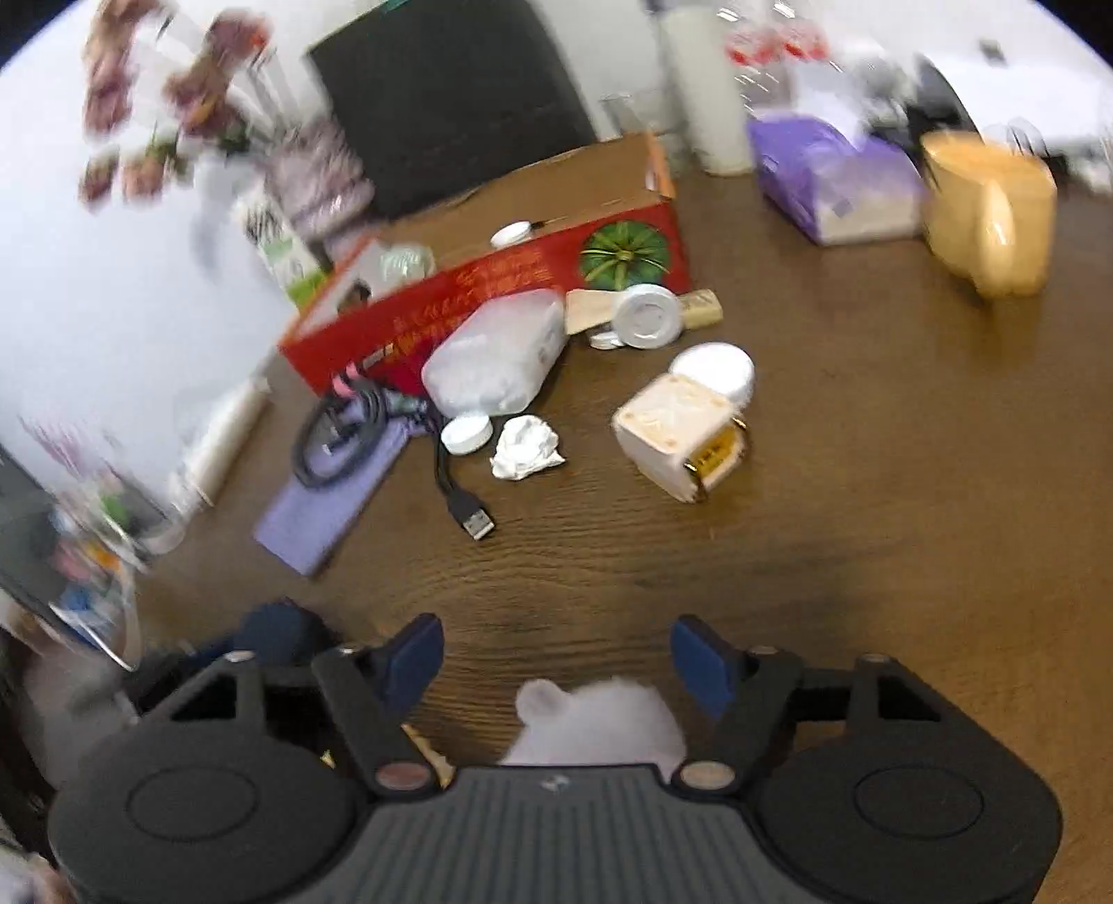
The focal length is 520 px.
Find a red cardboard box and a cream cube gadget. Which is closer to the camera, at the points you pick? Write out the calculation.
Red cardboard box: at (600, 202), depth ≈ 47.2 cm
Cream cube gadget: at (682, 431), depth ≈ 20.5 cm
Comparison: 20.5 < 47.2
Closer: cream cube gadget
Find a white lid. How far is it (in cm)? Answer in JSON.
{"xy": [721, 365], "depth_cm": 24.5}
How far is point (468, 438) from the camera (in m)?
0.291
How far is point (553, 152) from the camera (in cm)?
46.8
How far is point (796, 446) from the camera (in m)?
0.221
